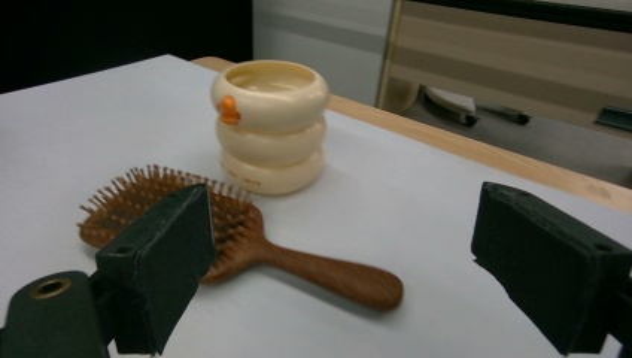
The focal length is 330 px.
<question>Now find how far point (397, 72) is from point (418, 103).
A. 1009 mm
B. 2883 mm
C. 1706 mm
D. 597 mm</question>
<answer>D</answer>
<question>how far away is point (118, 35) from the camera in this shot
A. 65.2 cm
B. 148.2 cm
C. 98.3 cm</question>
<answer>C</answer>
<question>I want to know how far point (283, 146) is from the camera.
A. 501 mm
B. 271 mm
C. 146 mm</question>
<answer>B</answer>
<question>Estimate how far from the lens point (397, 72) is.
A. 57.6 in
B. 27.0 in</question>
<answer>A</answer>
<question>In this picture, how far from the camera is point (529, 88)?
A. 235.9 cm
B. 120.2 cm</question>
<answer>B</answer>
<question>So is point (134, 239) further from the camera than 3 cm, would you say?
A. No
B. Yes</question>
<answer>B</answer>
